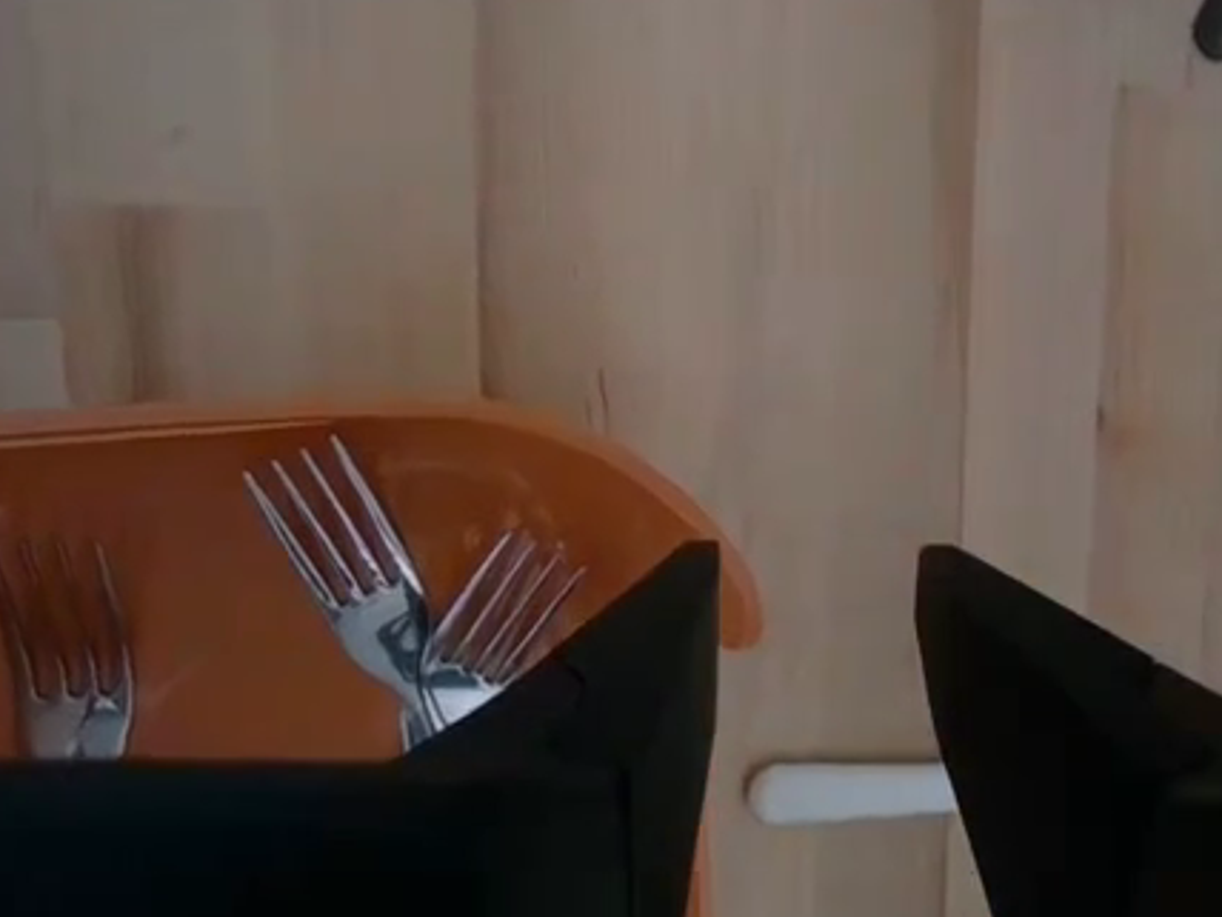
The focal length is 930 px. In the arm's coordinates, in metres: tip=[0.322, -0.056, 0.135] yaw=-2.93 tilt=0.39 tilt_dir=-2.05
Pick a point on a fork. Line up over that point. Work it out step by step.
Fork: pixel (75, 687)
Going straight down, the gripper lands at: (654, 481)
Offset right in the image ≈ -0.139 m
Offset up in the image ≈ -0.045 m
Image right, in the arm's axes = (cos(yaw), sin(yaw)) = (cos(-2.93), sin(-2.93)) = (-0.978, -0.210)
Image up, in the arm's axes = (-sin(yaw), cos(yaw)) = (0.210, -0.978)
Move = offset right × image right + offset up × image up = -0.139 × (-0.978, -0.210) + (-0.045) × (0.210, -0.978) = (0.126, 0.073) m
Goal = tip + move = (0.322, -0.056) + (0.126, 0.073) = (0.448, 0.017) m
Length of the move = √(0.126² + 0.073²) = 0.146 m
Lined up before the move (within 0.02 m)? 0.146 ≥ 0.02, so no
